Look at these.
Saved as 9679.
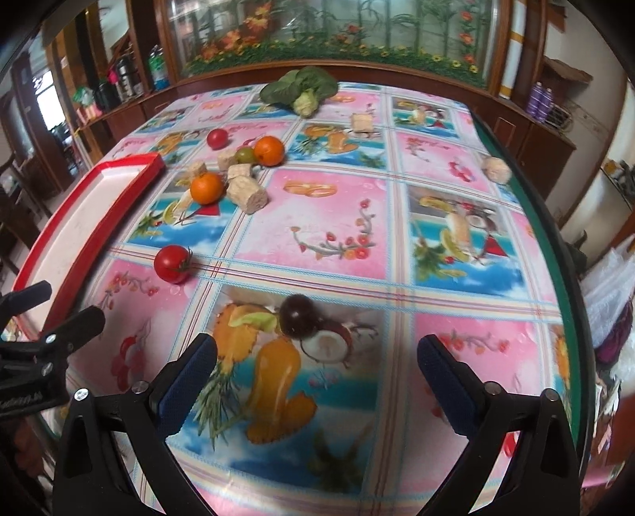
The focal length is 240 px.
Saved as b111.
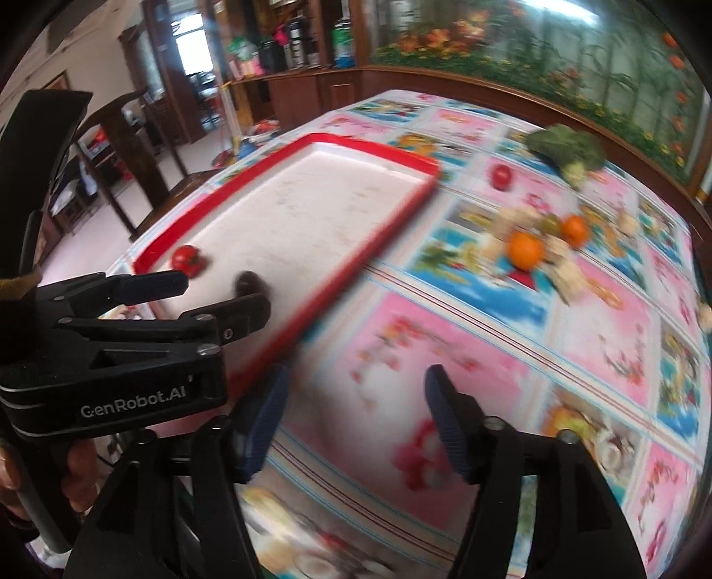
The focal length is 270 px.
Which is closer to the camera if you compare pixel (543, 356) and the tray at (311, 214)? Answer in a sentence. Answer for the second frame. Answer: It looks like pixel (543, 356) is nearer.
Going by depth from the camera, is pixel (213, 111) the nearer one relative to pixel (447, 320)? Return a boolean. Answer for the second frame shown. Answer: false
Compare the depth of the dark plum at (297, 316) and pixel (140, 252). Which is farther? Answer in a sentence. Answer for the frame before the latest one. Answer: Pixel (140, 252) is further.
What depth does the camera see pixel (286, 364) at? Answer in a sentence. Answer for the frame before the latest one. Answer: It's 0.141 m away.
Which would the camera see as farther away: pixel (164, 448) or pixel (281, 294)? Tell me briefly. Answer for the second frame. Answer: Probably pixel (281, 294).
